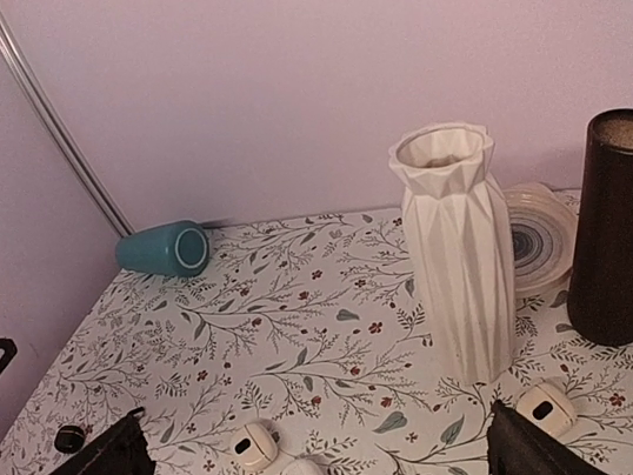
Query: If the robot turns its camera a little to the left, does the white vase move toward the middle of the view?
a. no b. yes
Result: a
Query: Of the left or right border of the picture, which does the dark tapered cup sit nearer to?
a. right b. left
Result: a
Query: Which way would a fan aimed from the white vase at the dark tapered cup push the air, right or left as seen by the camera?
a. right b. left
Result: a
